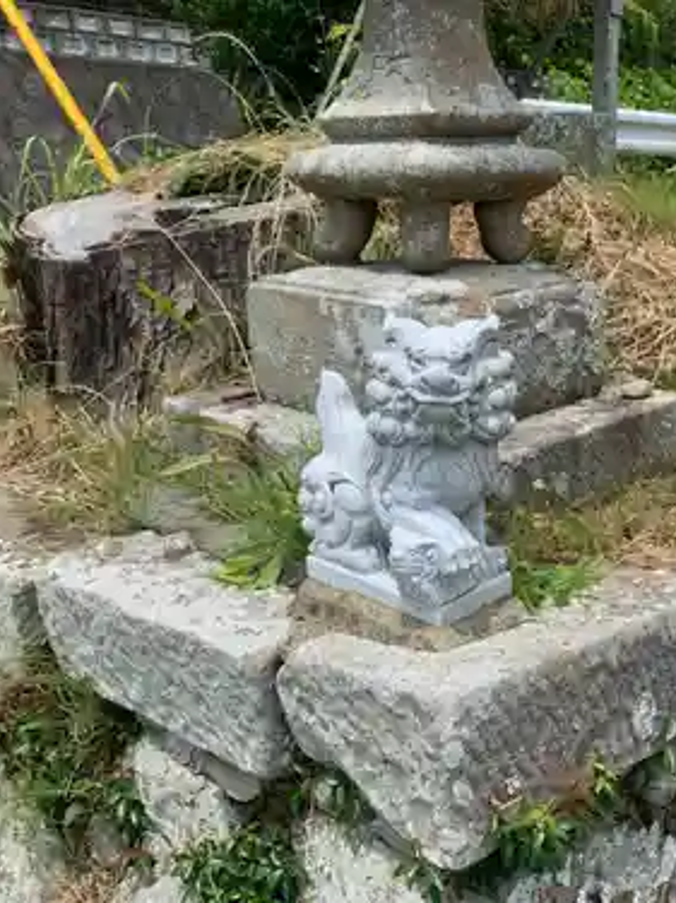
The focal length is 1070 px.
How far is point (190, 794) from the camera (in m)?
1.746
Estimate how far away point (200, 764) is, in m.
1.688
